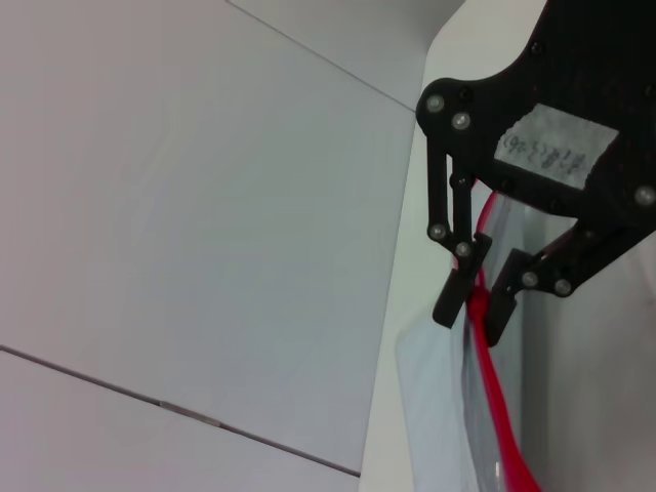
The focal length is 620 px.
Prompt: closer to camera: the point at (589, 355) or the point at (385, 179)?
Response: point at (589, 355)

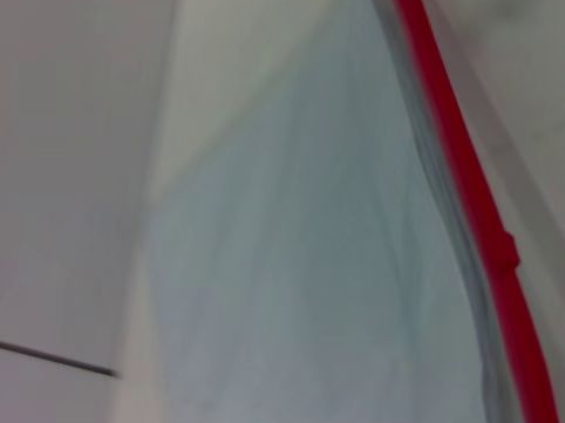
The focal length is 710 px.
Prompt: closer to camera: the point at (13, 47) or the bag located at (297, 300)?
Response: bag located at (297, 300)

